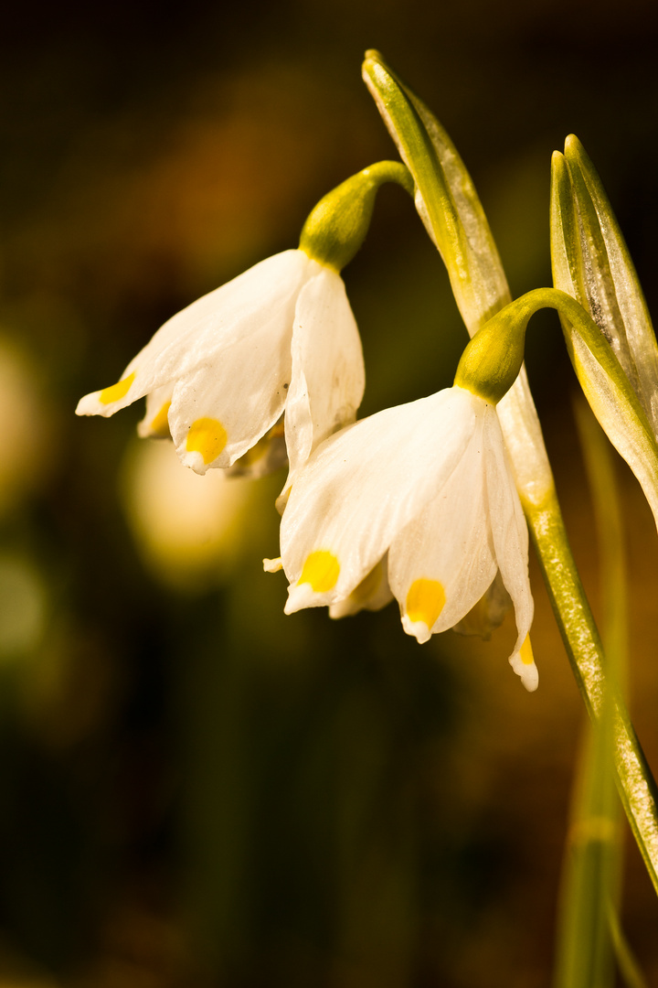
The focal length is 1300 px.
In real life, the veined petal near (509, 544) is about 2.2cm long.
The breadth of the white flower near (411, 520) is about 1.9cm.
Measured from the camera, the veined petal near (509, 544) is 10.1cm away.
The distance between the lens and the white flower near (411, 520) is 9.9cm.
